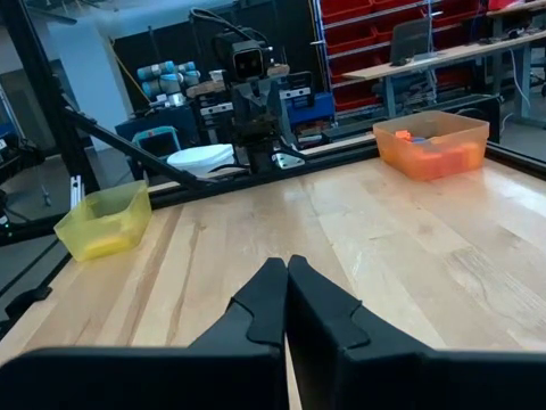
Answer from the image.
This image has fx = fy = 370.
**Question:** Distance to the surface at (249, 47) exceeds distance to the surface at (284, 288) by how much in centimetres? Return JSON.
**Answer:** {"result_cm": 47.5}

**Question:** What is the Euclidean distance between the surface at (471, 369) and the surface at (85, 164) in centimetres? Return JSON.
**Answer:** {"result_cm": 79.0}

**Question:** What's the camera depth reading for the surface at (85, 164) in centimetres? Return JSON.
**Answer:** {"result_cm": 71.5}

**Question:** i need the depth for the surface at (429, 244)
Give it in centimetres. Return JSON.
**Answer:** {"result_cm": 42.8}

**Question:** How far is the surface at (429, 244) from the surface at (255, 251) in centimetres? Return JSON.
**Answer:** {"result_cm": 21.3}

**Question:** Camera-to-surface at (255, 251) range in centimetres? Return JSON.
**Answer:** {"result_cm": 49.8}

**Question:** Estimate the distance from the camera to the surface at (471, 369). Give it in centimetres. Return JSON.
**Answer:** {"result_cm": 3.6}

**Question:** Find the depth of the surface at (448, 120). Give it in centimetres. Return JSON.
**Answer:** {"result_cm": 68.1}

